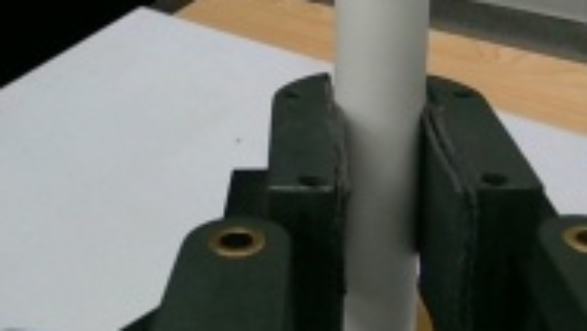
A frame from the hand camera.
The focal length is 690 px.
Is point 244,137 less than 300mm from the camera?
no

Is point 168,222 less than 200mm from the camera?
no

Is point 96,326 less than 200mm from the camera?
no

